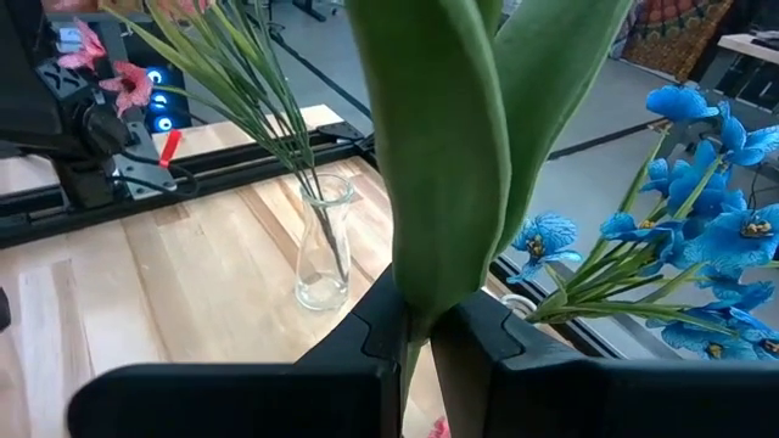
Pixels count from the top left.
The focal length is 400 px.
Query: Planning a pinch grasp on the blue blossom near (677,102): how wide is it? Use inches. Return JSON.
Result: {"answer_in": 0.7}
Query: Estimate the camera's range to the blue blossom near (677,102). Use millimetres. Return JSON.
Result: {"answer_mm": 215}
